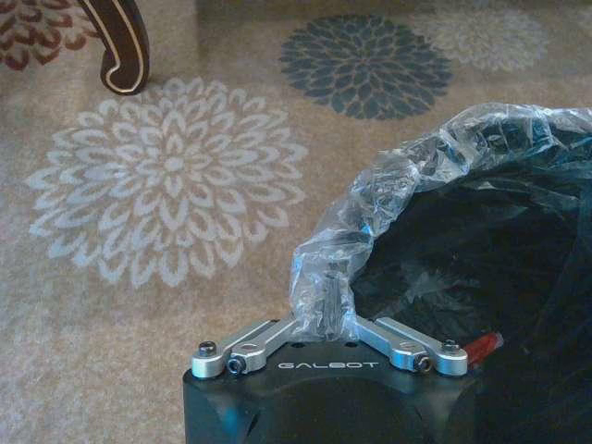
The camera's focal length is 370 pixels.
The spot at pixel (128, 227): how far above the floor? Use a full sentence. Measured up from the floor, the spot at pixel (128, 227) is at 0 cm.
